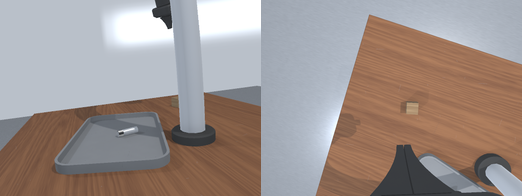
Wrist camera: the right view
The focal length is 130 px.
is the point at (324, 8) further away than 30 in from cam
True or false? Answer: true
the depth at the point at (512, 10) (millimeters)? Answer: 1109 mm
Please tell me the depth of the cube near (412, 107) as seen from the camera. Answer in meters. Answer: 0.336 m
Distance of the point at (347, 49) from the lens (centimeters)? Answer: 123.9 cm
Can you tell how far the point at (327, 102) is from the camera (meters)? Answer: 1.307 m
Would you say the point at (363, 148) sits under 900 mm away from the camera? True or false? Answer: true
